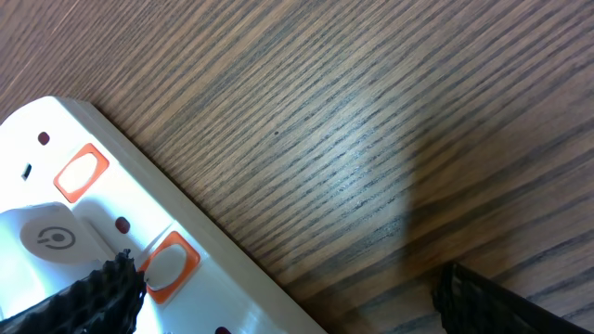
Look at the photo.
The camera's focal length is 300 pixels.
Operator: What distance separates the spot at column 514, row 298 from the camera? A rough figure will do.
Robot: About 69 mm.
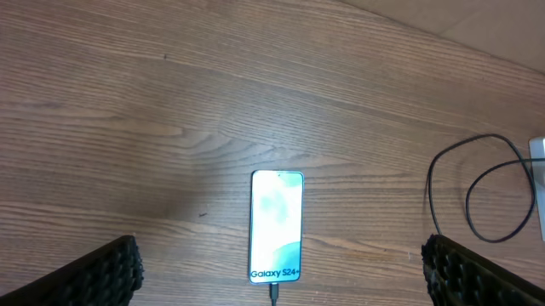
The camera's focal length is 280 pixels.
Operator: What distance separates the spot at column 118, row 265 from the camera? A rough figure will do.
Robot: About 76 mm.
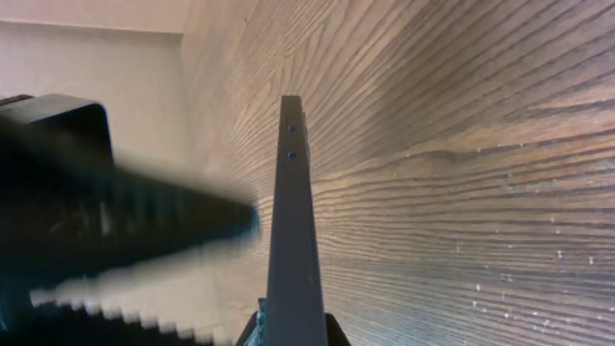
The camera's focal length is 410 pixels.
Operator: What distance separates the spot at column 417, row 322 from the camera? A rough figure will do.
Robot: About 267 mm.
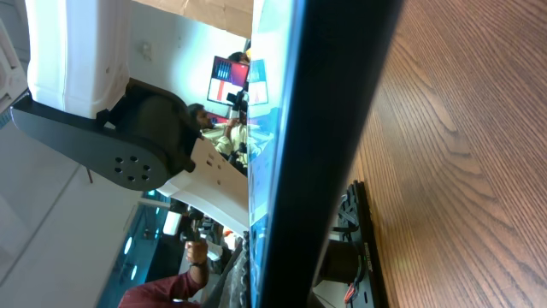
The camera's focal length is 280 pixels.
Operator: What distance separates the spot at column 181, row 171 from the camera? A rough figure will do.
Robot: About 276 mm.
